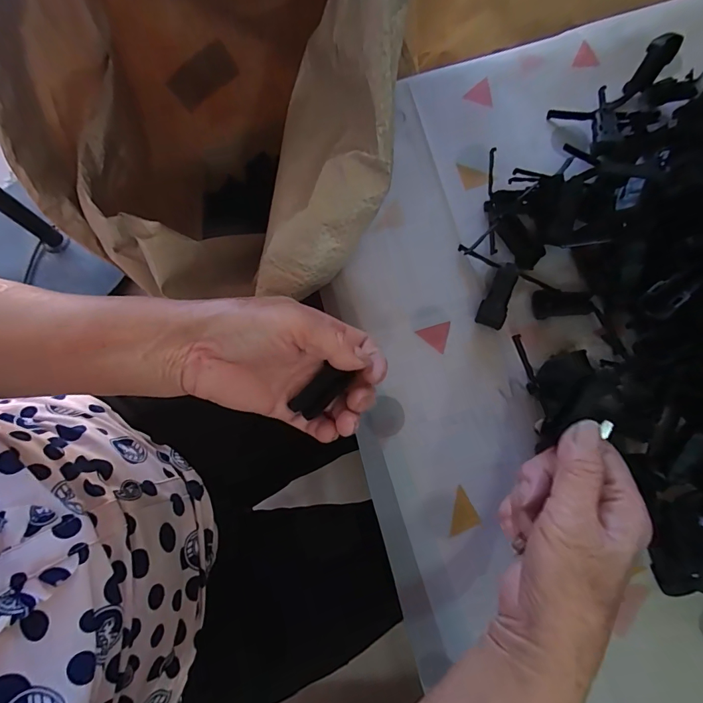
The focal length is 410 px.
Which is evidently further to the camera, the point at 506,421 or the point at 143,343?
the point at 506,421

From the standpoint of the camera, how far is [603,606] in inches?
7.56

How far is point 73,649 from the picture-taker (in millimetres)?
232

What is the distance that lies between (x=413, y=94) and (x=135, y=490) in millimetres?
393

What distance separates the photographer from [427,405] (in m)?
0.31

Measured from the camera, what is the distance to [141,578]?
0.948 ft

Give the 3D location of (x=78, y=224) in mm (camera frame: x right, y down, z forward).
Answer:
(-251, -116, 375)

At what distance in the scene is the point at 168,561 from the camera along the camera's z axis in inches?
12.37

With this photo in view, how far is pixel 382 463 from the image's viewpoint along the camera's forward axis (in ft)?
1.01

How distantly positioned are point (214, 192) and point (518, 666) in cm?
74.1

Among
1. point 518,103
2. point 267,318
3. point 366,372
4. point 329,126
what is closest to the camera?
point 267,318

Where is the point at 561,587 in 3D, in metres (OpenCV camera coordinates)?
(0.103, 0.115, 0.196)

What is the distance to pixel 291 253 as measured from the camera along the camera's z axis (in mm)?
299

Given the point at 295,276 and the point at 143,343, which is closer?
the point at 143,343

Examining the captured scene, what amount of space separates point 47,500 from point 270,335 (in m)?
0.18

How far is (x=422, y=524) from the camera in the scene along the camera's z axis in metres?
0.30

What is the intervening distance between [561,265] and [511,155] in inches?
4.16

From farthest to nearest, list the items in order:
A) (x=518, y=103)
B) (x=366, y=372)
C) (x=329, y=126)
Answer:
(x=518, y=103) > (x=329, y=126) > (x=366, y=372)

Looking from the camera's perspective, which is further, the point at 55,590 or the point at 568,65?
the point at 568,65

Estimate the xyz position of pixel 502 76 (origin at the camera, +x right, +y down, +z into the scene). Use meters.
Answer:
(0.131, -0.238, 0.354)

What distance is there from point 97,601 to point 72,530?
0.157ft

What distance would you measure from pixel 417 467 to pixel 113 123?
40.2cm

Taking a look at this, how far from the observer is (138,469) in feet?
1.10
